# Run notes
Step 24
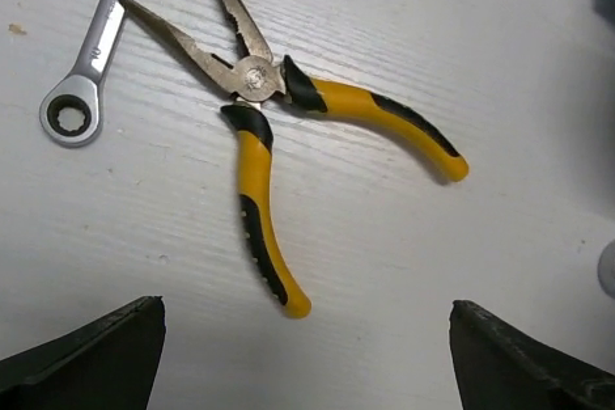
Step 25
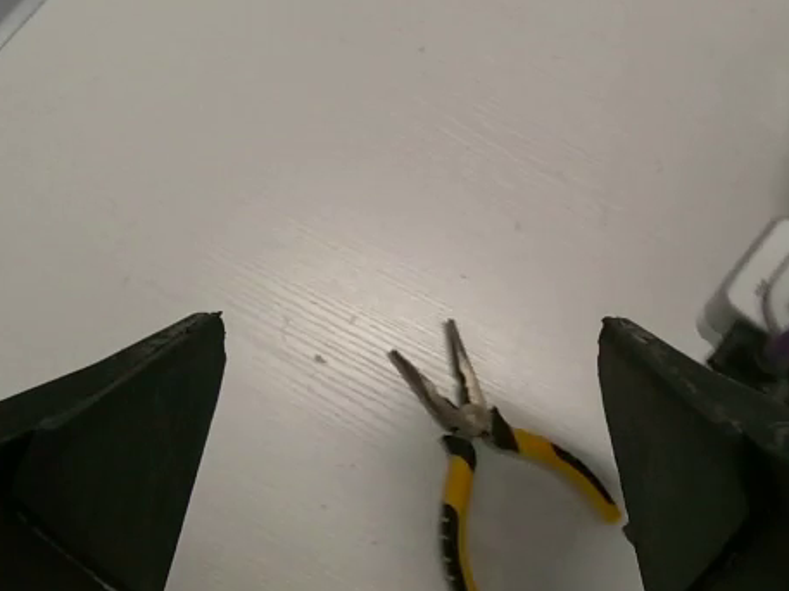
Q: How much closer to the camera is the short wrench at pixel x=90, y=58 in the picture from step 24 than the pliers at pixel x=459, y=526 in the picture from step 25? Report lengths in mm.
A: 166
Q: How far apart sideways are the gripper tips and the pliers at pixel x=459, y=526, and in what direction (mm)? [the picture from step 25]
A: right by 20
